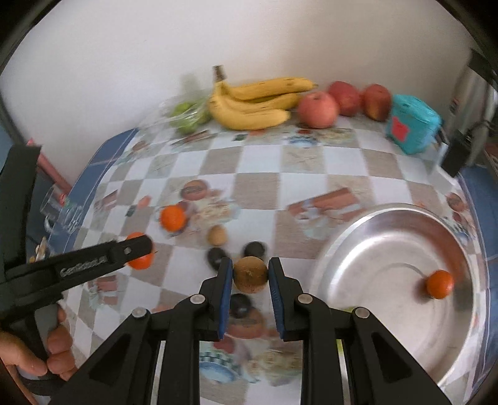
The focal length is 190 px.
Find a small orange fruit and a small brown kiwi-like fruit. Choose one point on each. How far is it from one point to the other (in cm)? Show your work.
Small orange fruit: pixel (173, 218), depth ≈ 23.8 cm
Small brown kiwi-like fruit: pixel (249, 270), depth ≈ 11.9 cm
Gap across the image ≈ 10.3 cm
Depth gap = 23.8 - 11.9 = 11.9 cm
Straight-line distance = sqrt(gap across the image^2 + depth gap^2) = sqrt(10.3^2 + 11.9^2) = 15.7 cm
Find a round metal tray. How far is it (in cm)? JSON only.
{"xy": [377, 260], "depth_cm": 17.4}
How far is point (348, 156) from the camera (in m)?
0.258
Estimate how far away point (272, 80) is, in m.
0.309
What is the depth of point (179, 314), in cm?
6.7
